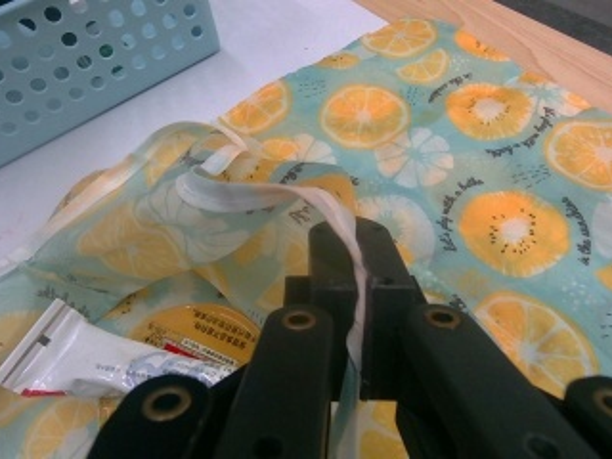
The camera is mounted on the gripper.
### By what amount is the spot at (x=209, y=113) deeper than the spot at (x=65, y=312)?
around 0.108 meters

### what depth is the orange-print bag near (x=515, y=220) at
around 0.195 meters

### What is the depth value of the spot at (x=217, y=360)?
around 0.158 meters

### Find the depth of the spot at (x=259, y=326).
around 0.171 meters

### What's the depth to the spot at (x=176, y=153)?
around 0.168 meters

### depth of the spot at (x=597, y=347)
around 0.163 meters

